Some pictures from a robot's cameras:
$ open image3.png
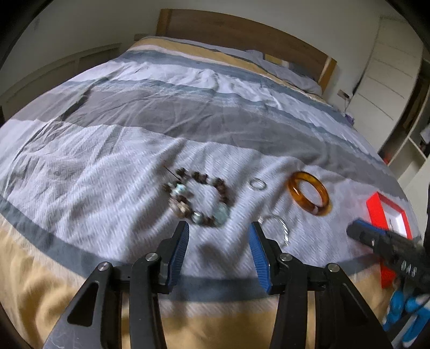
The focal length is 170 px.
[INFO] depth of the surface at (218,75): 23.0 inches.
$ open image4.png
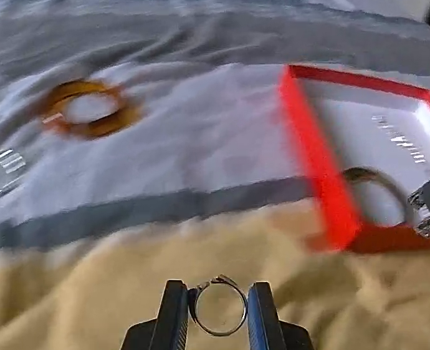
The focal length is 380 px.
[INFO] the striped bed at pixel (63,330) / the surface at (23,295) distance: 1.4 inches.
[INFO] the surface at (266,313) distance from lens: 3.9 inches.
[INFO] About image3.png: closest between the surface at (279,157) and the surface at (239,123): The surface at (279,157).
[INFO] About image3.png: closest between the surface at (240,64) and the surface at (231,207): The surface at (231,207).
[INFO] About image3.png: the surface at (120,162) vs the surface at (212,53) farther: The surface at (212,53).
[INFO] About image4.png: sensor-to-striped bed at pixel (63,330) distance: 7.4 inches.
